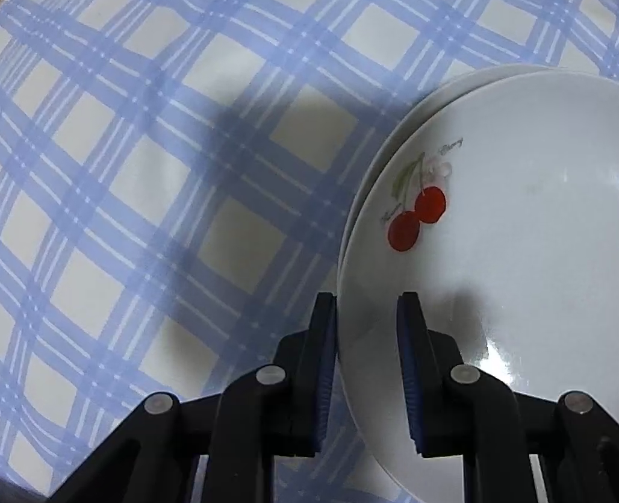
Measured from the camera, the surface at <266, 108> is 14.8 cm away.
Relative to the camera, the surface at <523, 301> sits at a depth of 13.0 cm.
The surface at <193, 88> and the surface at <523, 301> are 16.6 cm apart.
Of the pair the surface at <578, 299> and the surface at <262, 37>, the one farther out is the surface at <262, 37>.
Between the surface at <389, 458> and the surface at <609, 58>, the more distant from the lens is the surface at <609, 58>.
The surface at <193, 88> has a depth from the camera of 14.7 cm.
